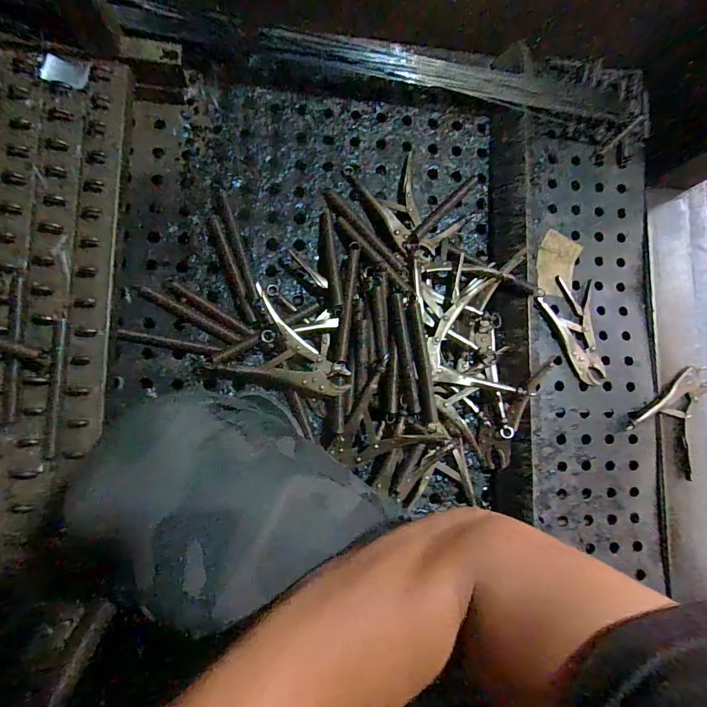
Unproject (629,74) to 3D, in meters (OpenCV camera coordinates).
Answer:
(0.538, -0.544, 0.790)

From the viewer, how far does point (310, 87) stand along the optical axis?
0.756m

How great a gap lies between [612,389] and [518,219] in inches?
14.77

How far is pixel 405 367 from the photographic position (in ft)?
2.190

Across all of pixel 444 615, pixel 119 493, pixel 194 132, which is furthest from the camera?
pixel 194 132

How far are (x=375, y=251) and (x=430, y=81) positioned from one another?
34.4 cm

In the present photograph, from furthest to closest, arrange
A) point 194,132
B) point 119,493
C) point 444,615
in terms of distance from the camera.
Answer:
point 194,132 → point 119,493 → point 444,615

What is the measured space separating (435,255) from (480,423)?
12.19 inches

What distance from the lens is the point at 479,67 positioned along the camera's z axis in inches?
30.41

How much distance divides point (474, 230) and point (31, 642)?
0.942 meters

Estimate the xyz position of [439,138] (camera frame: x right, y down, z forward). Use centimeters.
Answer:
(16.5, -41.2, 77.6)

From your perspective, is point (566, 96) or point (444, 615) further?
point (566, 96)

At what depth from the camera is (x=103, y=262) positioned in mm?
606

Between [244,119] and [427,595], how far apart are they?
798 millimetres

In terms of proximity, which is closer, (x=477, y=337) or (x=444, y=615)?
(x=444, y=615)

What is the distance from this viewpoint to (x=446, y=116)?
0.783 meters

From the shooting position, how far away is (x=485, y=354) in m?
0.716

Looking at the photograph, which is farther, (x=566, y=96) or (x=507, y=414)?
(x=566, y=96)

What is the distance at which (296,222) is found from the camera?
0.734 m

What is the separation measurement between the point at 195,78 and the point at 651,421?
1.045 m

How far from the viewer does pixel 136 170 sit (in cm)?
69.6

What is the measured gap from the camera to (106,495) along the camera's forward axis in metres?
0.633

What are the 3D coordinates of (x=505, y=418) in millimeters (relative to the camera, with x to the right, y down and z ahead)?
(267, 114, 710)
